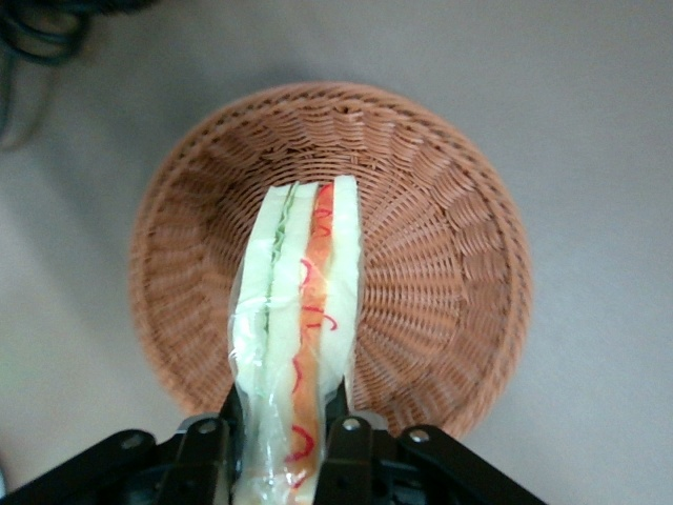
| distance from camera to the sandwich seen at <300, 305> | 5.4 inches |
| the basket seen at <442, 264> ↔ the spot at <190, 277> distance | 8.1 inches |
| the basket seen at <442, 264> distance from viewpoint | 12.6 inches |
